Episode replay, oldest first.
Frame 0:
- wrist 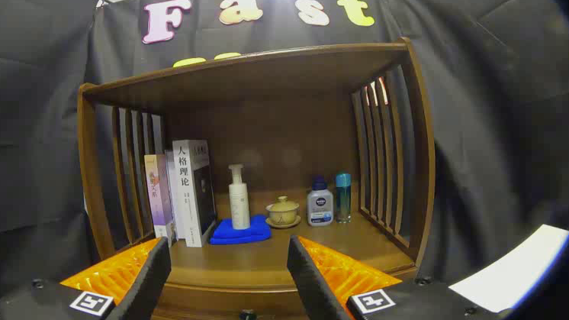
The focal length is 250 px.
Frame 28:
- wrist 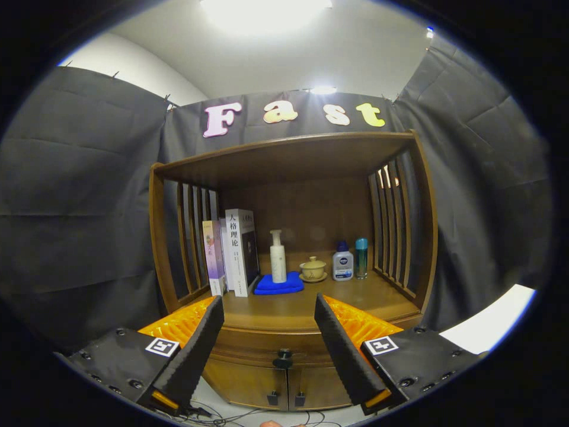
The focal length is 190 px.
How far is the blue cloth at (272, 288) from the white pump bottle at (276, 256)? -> roughly 10.8cm
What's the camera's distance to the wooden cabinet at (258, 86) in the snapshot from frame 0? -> roughly 47.2cm
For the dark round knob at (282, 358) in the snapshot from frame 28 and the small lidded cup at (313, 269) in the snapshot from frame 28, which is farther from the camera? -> the small lidded cup
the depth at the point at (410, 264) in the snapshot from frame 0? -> roughly 34.0cm
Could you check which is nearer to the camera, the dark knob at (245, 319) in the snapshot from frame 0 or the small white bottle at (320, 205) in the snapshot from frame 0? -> the dark knob
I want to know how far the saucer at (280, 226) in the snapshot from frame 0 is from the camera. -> roughly 58.0cm
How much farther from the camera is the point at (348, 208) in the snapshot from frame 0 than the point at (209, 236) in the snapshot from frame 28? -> 12.4cm
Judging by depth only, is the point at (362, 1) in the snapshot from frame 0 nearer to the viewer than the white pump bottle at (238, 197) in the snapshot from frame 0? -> no
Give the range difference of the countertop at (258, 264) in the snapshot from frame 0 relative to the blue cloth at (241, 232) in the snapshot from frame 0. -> roughly -10.4cm
